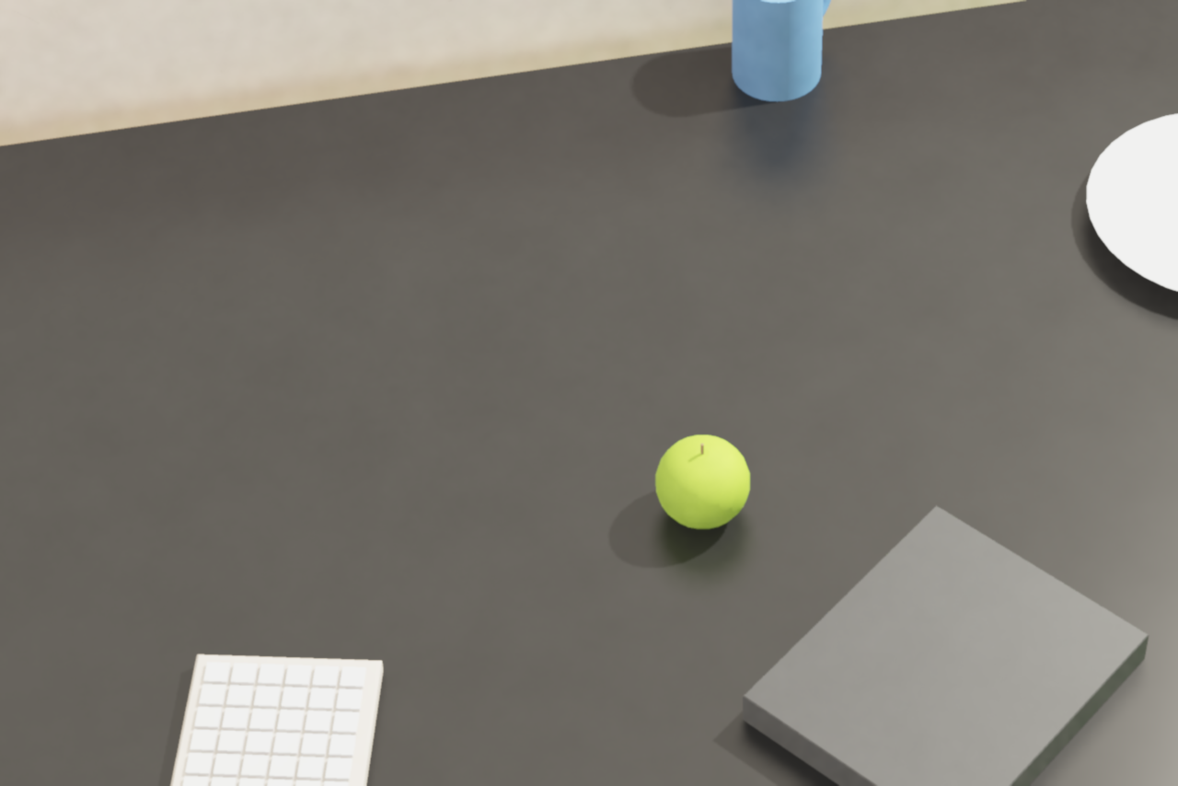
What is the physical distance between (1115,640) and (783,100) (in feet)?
2.04

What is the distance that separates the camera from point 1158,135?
2.27 m

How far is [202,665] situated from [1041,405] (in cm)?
65.1

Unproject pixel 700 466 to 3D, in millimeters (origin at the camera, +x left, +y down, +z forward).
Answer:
(-79, 52, 1994)

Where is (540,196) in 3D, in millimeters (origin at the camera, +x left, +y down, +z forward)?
(39, -159, 2272)

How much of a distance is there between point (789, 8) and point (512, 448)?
44.8 centimetres

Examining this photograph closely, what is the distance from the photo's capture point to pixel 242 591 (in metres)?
2.01

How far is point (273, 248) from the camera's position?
2.24m

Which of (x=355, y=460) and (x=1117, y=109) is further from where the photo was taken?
(x=1117, y=109)

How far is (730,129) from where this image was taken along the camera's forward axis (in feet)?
7.60

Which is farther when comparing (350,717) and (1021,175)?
(1021,175)

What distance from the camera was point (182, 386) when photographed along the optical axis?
84.56 inches

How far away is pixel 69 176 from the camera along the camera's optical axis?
2310 mm

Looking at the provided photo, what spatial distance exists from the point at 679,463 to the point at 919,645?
21.7 centimetres

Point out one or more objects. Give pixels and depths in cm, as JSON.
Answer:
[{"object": "box", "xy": [945, 668], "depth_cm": 190.8}]

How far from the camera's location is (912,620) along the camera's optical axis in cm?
193.6

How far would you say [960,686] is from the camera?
6.226ft

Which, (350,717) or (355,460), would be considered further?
(355,460)
